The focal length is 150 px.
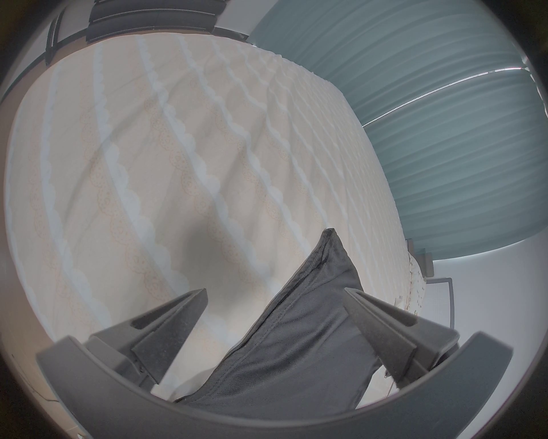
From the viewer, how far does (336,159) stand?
0.363 metres

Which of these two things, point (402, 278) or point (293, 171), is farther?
point (402, 278)

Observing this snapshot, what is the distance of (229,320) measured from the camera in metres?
0.132

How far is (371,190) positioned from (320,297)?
20.34 inches

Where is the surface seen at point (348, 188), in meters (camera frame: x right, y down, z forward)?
(0.205, -0.084, 0.371)

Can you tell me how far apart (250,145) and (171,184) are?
0.118m

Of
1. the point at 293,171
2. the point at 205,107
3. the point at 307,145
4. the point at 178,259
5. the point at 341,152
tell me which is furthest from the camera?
the point at 341,152

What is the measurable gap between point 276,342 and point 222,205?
0.175m

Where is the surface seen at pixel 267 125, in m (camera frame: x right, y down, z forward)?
(-0.010, -0.159, 0.225)

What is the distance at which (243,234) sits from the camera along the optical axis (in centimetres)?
16.3

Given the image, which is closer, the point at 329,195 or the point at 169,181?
the point at 169,181

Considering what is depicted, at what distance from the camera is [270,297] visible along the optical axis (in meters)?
0.167

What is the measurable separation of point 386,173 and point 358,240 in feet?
4.298

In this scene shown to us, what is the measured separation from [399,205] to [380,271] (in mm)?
1274

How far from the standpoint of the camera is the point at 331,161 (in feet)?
1.116

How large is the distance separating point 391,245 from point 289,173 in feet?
2.352

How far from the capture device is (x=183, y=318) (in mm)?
64

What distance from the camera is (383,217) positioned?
587mm

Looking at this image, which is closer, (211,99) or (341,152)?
(211,99)

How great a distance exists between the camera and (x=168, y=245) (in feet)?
0.369

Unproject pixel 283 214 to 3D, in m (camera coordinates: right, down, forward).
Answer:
(0.014, -0.008, 0.205)

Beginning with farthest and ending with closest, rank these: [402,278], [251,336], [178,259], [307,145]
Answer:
[402,278] → [307,145] → [251,336] → [178,259]

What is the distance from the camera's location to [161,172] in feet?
0.388
